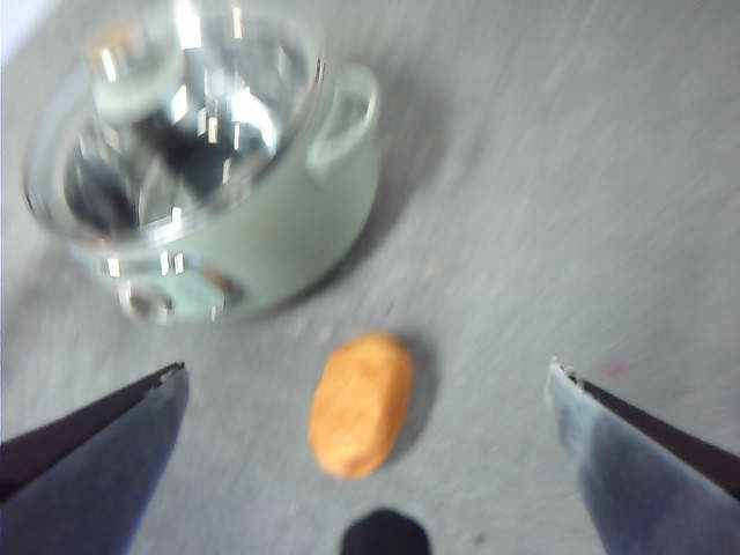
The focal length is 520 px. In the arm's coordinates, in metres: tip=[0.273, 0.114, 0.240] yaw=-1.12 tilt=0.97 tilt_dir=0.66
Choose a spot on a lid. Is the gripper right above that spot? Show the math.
Lid: pixel (168, 156)
Spot straight below the gripper: (482, 510)
Gap right in the image ≈ -0.239 m
Gap up in the image ≈ 0.285 m
Image right, in the arm's axes = (cos(yaw), sin(yaw)) = (cos(-1.12), sin(-1.12)) = (0.436, -0.900)
Image up, in the arm's axes = (-sin(yaw), cos(yaw)) = (0.900, 0.436)
Move = gap right × image right + gap up × image up = -0.239 × (0.436, -0.900) + 0.285 × (0.900, 0.436) = (0.152, 0.339) m
Goal = tip + move = (0.273, 0.114) + (0.152, 0.339) = (0.425, 0.453) m
Length of the move = √(0.152² + 0.339²) = 0.372 m
Lined up (within 0.02 m)? 0.372 ≥ 0.02, so no
